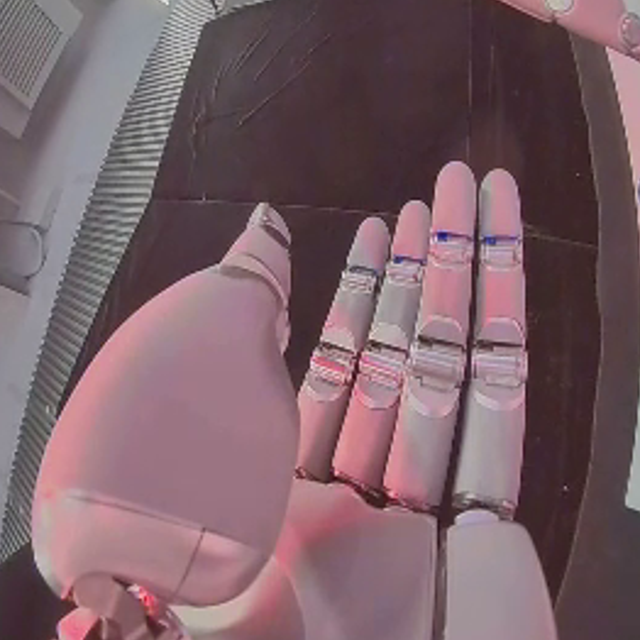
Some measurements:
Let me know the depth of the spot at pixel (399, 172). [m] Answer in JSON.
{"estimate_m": 0.753}
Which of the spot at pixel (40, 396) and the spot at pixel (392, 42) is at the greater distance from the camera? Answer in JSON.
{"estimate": "spot at pixel (40, 396)"}
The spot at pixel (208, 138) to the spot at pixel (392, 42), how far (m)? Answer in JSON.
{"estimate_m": 0.651}
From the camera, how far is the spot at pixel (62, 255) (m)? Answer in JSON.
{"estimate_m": 1.314}
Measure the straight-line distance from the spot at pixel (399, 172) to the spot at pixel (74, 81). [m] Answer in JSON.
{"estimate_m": 2.204}
